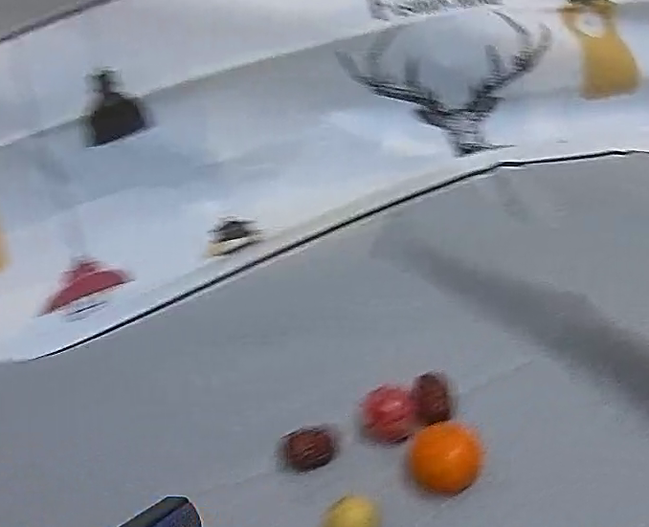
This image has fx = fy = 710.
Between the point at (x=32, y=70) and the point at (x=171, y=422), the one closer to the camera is the point at (x=171, y=422).
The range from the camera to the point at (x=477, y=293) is 45.6 cm.
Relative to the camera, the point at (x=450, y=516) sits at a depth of 31.8 cm.
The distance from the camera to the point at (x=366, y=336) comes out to 44.8 cm.
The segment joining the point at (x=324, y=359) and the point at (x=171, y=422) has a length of 10.1 cm.
